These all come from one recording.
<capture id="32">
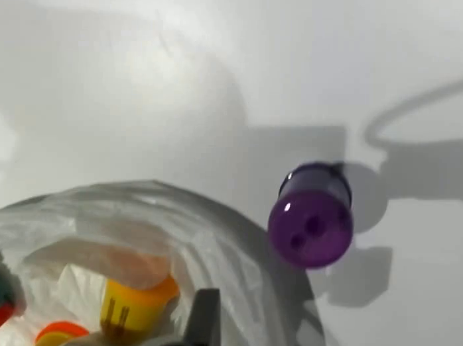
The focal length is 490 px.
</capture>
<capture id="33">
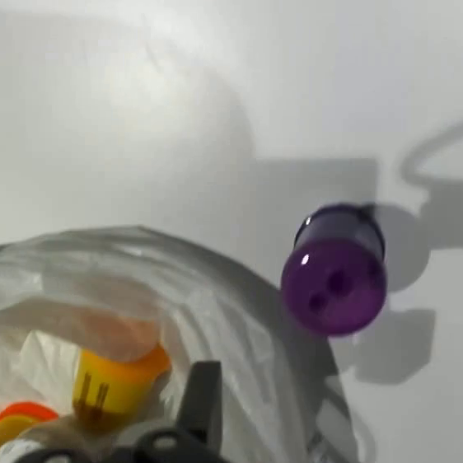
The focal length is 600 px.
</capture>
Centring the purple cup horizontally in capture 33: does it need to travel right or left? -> Left
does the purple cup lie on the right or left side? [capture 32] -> Right
